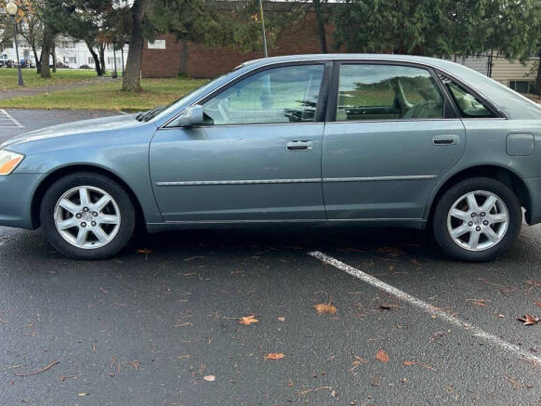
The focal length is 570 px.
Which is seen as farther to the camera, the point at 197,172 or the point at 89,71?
the point at 89,71

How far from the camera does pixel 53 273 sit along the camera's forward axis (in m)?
4.53

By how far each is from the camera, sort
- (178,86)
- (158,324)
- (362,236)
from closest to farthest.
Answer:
(158,324) → (362,236) → (178,86)

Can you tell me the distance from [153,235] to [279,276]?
1.63 meters

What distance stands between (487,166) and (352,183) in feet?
3.68

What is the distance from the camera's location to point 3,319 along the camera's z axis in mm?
3765

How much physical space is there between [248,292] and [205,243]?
1226mm

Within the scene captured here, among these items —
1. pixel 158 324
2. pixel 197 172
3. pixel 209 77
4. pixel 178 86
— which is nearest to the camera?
pixel 158 324

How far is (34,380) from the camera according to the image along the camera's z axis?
3057mm

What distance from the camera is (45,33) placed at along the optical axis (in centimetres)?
3175

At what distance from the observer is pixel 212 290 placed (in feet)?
13.7

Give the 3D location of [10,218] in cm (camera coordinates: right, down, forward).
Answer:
(-207, 12, 470)

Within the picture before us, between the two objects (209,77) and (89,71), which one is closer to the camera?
(209,77)

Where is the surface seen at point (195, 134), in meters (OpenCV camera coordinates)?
(-0.59, -0.54, 4.54)

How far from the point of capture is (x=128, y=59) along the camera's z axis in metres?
24.9

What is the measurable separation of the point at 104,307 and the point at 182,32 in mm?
19405

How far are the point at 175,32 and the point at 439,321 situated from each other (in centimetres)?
2044

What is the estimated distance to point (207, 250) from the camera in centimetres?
507

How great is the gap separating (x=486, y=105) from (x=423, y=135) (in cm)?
61

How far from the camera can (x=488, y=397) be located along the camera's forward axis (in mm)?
2839

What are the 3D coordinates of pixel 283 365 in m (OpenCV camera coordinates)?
(0.08, 0.88, 3.16)

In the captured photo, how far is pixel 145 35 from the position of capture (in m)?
23.0

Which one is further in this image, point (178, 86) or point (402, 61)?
point (178, 86)
